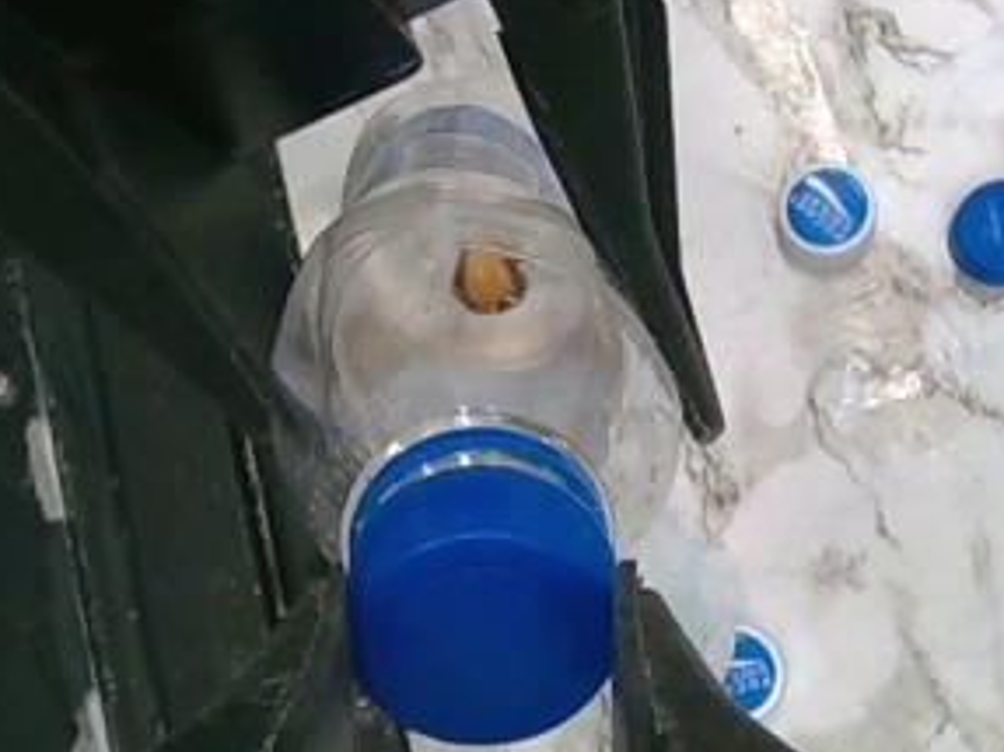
Input: If a level laser beam moves downward across the image from its top, which of the blue cap at (481, 557) or the blue label at (830, 201) does it cross first?
Options: the blue cap | the blue label
Output: the blue label
Input: Is the sign of range_to(the blue label at (830, 201)) minus range_to(the blue cap at (481, 557)) negative or positive?
Options: positive | negative
Output: positive
Input: Sliding the blue-labelled bottle at (481, 428) toward the blue label at (830, 201)? Push it left or right, as the camera sees it?
Options: left | right
Output: right
Input: Scanning upward from the bottom edge of the image, which of the blue label at (830, 201) or the blue-labelled bottle at (481, 428) do you hit last?
Options: the blue-labelled bottle | the blue label
Output: the blue label
Input: If a tool sweeps the blue label at (830, 201) leftward in the camera image, does the blue label at (830, 201) get closer to the blue-labelled bottle at (481, 428)?
Options: yes | no
Output: yes
